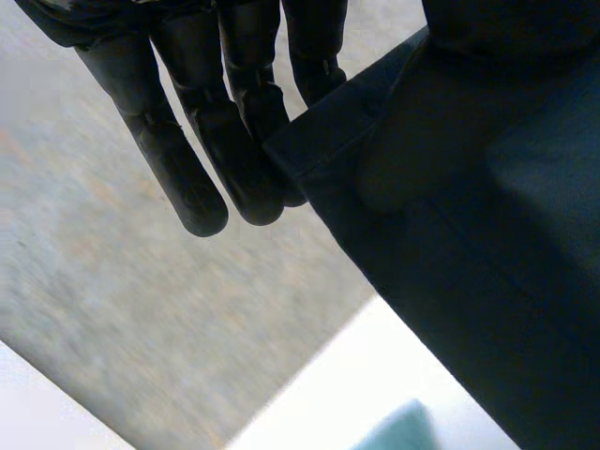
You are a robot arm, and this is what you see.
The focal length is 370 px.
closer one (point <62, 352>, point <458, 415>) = point <458, 415>
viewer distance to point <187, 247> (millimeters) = 602
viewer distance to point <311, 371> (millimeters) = 624
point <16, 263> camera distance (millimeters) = 560
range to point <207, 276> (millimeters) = 611
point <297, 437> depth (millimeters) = 508
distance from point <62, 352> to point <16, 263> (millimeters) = 157
